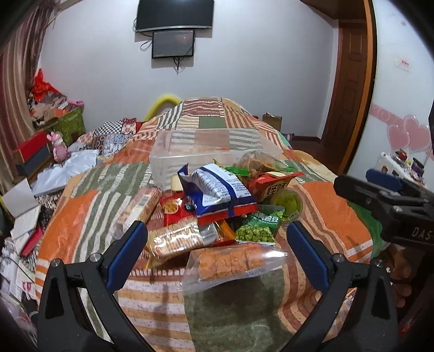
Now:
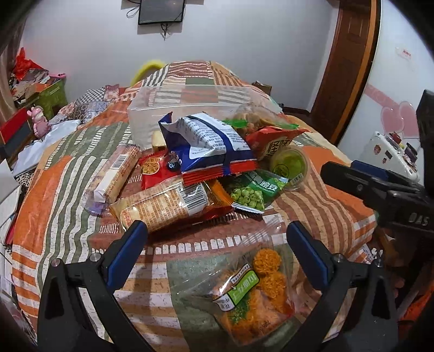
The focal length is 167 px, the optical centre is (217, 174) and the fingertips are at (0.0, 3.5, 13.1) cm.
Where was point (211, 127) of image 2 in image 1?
[219, 179]
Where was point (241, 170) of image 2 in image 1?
[243, 212]
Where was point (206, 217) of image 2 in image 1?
[216, 247]
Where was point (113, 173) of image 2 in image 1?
[139, 211]
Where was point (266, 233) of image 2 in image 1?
[265, 260]
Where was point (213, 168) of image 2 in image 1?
[220, 212]
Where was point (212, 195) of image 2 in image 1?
[221, 232]
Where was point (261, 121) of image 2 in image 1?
[263, 166]
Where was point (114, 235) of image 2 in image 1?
[144, 261]
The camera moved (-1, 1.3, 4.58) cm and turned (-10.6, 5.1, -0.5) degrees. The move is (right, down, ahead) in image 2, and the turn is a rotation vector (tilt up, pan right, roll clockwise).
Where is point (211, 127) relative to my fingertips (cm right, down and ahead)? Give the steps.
Same point in image 1: (219, 179)
Lens distortion: small
With the camera's turn undone = (219, 179) rotated by (10.6, -5.1, 0.5) degrees = (204, 148)
Disparity in y = 148 − 127 = 21 px
Pixels from centre = 148 − 174 = -26 px
Depth = (focal length × move down − pixels from centre × move ahead) ÷ disparity = (167 × 1.3 − (-26) × 4.58) ÷ 21 = (217.1 − (-119.08)) ÷ 21 = 336.18 ÷ 21 = 16.0 cm
Right of the camera = (x − centre x) × depth ÷ focal length = (211 − 217) × 16.0 ÷ 167 = -0.6 cm
Down from the camera = (y − centre y) × depth ÷ focal length = (127 − 174) × 16.0 ÷ 167 = -4.5 cm
Offset = (right, down, depth) − fingertips = (-0.6, -4.5, 16.0) − (0.0, 3.5, 13.1) = (-0.6, -8.0, 2.9) cm
Between the fingers? no
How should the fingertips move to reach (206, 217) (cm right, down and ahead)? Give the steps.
Same point in image 1: (216, 247)
Lens distortion: small
With the camera's turn undone = (216, 247) rotated by (10.6, -5.1, 0.5) degrees = (201, 213)
Disparity in x = 201 − 206 = -5 px, too small to triangulate
Depth by eye ≈ 14.0 cm
Right of the camera = (x − centre x) × depth ÷ focal length = (206 − 217) × 14.0 ÷ 167 = -0.9 cm
Down from the camera = (y − centre y) × depth ÷ focal length = (217 − 174) × 14.0 ÷ 167 = 3.6 cm
Offset = (right, down, depth) − fingertips = (-0.9, 3.6, 14.0) − (0.0, 3.5, 13.1) = (-0.9, 0.1, 0.9) cm
Between the fingers? maybe
